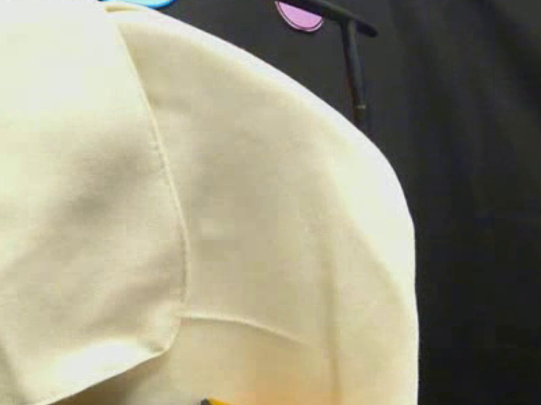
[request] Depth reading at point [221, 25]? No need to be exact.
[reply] 86 centimetres.
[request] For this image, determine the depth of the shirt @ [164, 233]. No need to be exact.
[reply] 13 centimetres.
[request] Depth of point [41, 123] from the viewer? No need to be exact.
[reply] 11 centimetres.
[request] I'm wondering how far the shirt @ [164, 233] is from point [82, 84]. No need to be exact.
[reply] 6 centimetres.
